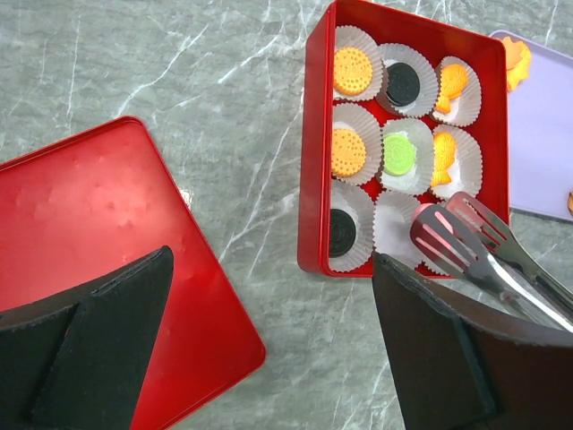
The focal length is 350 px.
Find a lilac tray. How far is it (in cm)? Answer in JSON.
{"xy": [540, 118], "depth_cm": 45.3}
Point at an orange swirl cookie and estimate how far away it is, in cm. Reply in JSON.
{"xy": [353, 66], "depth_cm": 35.8}
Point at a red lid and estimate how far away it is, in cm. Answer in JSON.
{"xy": [90, 202], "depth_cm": 28.9}
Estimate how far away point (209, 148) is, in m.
0.323
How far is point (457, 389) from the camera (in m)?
0.076
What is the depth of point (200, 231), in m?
0.309
